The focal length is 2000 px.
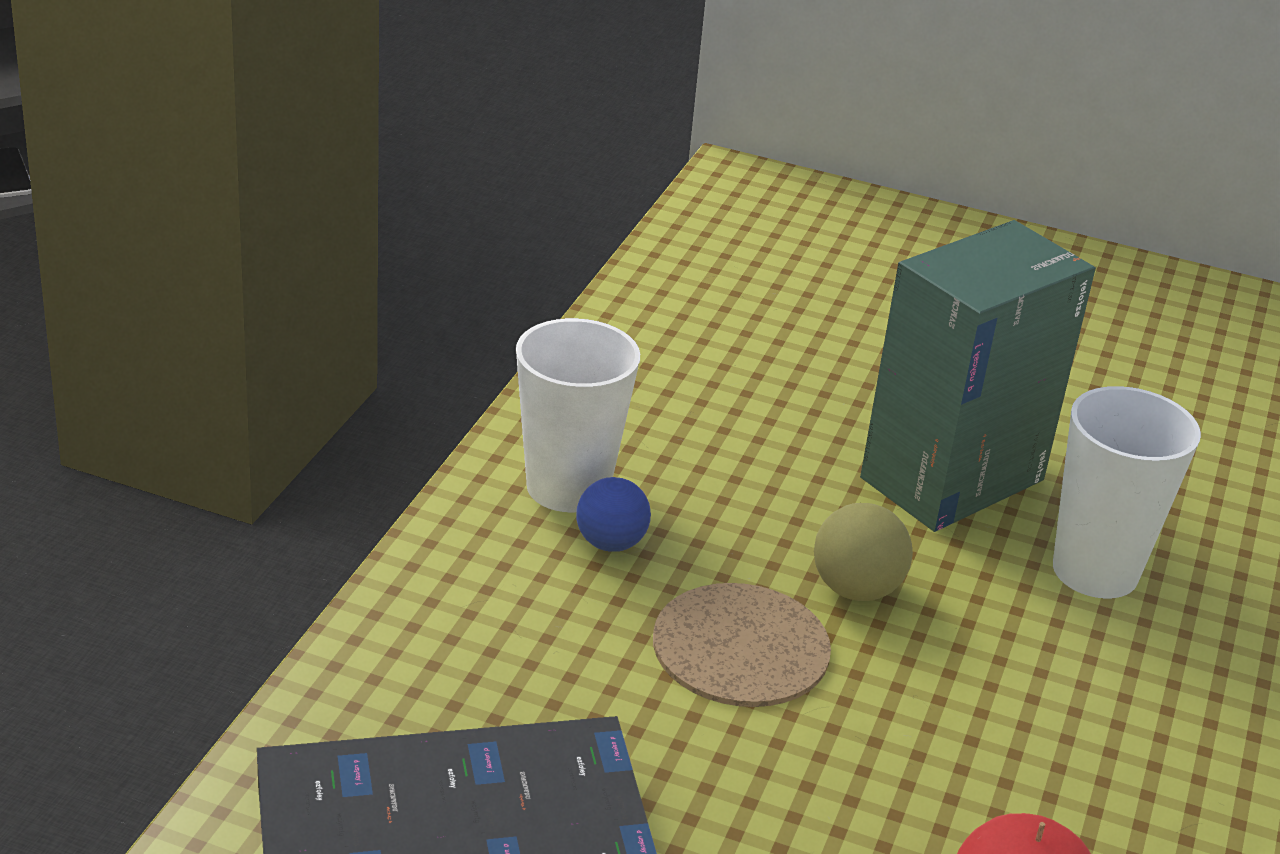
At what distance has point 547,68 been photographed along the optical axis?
3546 mm

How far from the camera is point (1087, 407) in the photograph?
1135 mm

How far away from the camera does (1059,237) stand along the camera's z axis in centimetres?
150.4

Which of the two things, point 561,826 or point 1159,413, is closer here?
point 561,826

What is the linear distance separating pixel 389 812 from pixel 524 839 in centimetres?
6.5

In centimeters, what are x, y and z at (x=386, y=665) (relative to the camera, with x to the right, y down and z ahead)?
(-13.4, 12.6, 105.8)

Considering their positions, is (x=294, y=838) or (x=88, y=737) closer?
(x=294, y=838)

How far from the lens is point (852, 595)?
111.3 centimetres

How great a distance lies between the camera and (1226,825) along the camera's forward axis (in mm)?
1010

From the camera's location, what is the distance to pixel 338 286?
8.111ft

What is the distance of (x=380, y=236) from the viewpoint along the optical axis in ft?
9.90

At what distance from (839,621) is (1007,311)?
0.648 feet

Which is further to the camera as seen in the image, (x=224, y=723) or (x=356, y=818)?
(x=224, y=723)

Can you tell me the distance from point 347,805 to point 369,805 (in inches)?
0.40

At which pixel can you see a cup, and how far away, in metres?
[573, 413], 1.128 metres

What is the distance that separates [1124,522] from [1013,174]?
1.515 ft

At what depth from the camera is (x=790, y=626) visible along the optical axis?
1.10m

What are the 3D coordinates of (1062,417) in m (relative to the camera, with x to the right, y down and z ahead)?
(0.276, -0.006, 1.304)
